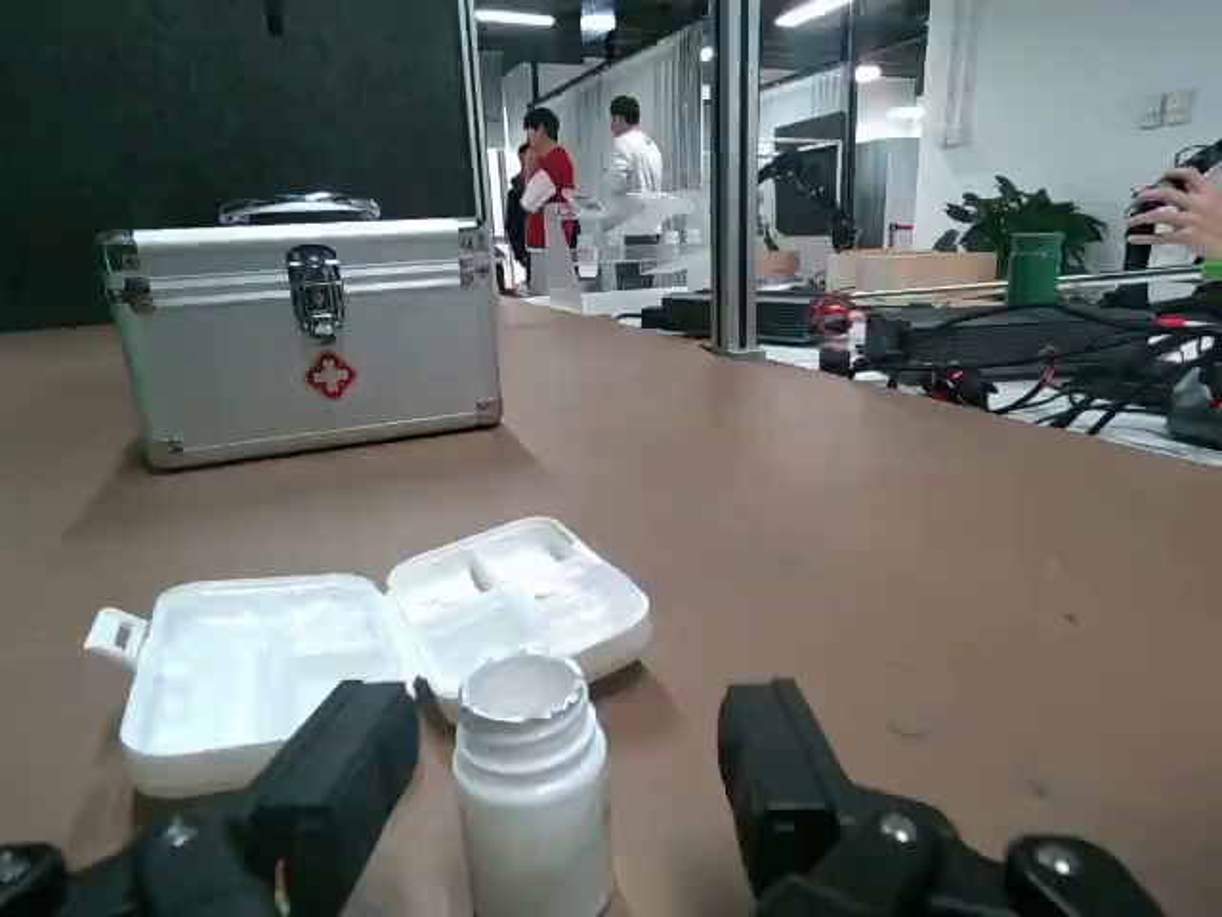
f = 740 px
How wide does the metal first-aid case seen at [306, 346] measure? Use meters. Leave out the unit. 0.247
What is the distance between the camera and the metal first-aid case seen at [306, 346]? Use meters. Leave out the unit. 0.510
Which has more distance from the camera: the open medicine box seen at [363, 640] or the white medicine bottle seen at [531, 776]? open medicine box
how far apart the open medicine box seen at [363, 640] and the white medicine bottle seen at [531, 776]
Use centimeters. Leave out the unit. 13.1
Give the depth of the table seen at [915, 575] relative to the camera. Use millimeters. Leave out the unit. 313
